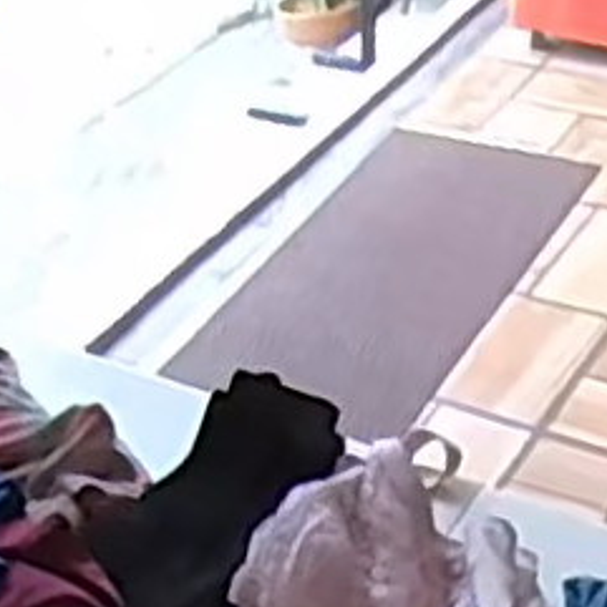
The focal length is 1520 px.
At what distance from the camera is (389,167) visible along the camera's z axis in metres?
2.874

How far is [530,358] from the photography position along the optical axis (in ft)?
7.594

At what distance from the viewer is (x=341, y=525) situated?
0.800m

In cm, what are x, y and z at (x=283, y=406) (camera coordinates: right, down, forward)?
(-1.2, 6.0, 88.1)

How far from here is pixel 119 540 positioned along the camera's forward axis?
863mm

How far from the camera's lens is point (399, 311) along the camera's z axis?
8.031 ft

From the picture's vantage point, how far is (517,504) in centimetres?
205.1

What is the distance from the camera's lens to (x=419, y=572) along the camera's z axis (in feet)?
2.661

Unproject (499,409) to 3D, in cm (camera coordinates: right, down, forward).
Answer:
(28.6, 15.5, 222.4)

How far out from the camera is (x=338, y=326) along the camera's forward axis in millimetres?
2406

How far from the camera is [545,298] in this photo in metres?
2.458

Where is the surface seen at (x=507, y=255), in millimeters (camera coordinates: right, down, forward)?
(341, -79, 2581)
